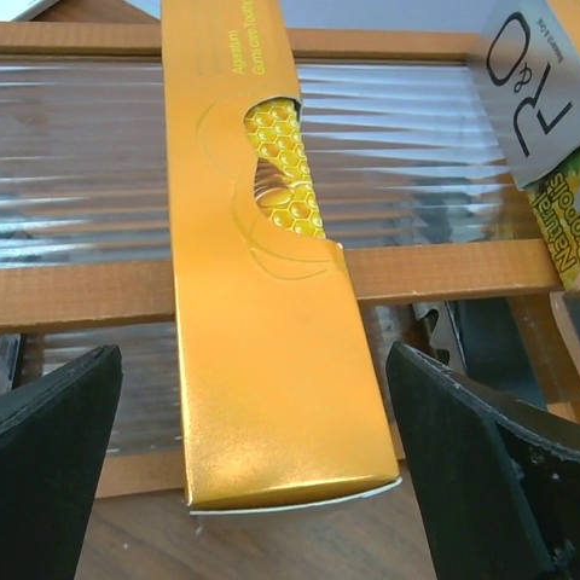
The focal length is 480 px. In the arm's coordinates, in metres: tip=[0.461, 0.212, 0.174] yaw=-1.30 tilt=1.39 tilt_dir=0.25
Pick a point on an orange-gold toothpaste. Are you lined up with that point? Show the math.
Orange-gold toothpaste: at (266, 279)
Going straight down, the gripper lands at: (252, 354)
Offset right in the picture ≈ -0.003 m
Offset up in the picture ≈ -0.003 m
Picture right, in the arm's axes = (cos(yaw), sin(yaw)) = (cos(-1.30), sin(-1.30)) = (0.267, -0.964)
Picture up, in the arm's axes = (-sin(yaw), cos(yaw)) = (0.964, 0.267)
Move = offset right · picture right + offset up · picture up = -0.003 · (0.267, -0.964) + (-0.003) · (0.964, 0.267) = (-0.004, 0.002) m
Target = tip + move = (0.461, 0.212) + (-0.004, 0.002) = (0.457, 0.214) m
Length of the move = √((-0.004)² + 0.002²) = 0.004 m
Lined up (within 0.02 m)? 0.004 < 0.02, so yes
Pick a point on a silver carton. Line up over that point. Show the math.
Silver carton: at (550, 133)
Going straight down, the gripper lands at: (252, 354)
Offset right in the picture ≈ 0.108 m
Offset up in the picture ≈ 0.082 m
Picture right, in the arm's axes = (cos(yaw), sin(yaw)) = (cos(-1.30), sin(-1.30)) = (0.267, -0.964)
Picture up, in the arm's axes = (-sin(yaw), cos(yaw)) = (0.964, 0.267)
Move = offset right · picture right + offset up · picture up = 0.108 · (0.267, -0.964) + 0.082 · (0.964, 0.267) = (0.108, -0.082) m
Target = tip + move = (0.461, 0.212) + (0.108, -0.082) = (0.569, 0.130) m
Length of the move = √(0.108² + (-0.082)²) = 0.136 m
Lined up already (within 0.02 m)? 0.136 ≥ 0.02, so no
